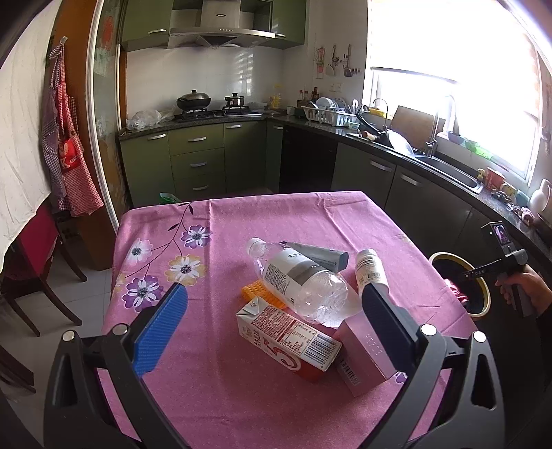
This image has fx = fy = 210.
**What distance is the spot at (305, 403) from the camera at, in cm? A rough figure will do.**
Around 17 centimetres

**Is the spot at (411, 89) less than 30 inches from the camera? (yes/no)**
No

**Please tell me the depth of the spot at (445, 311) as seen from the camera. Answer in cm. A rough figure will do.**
Around 26 centimetres

